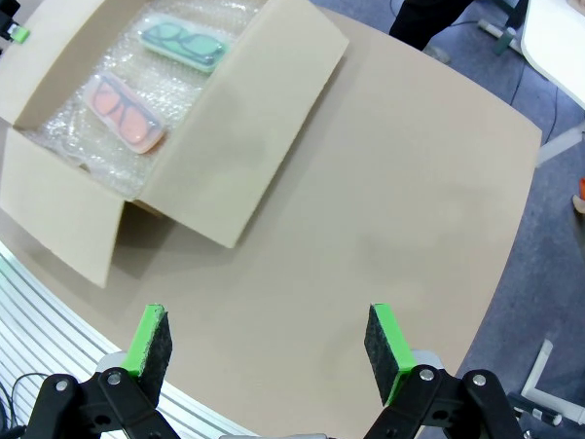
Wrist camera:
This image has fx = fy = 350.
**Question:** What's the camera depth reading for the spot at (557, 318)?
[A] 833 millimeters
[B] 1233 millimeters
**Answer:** B

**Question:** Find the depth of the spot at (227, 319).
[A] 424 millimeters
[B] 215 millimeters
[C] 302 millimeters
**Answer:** A

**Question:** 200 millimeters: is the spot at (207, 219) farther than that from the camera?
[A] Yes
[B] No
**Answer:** A

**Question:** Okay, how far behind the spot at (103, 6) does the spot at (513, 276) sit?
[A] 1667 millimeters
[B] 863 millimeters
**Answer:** B

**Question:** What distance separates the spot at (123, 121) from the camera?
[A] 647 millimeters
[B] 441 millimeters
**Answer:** B

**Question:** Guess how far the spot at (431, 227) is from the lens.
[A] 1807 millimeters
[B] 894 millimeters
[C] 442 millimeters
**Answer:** C

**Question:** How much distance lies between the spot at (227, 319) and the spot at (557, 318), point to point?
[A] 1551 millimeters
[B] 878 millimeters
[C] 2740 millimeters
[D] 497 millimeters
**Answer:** A

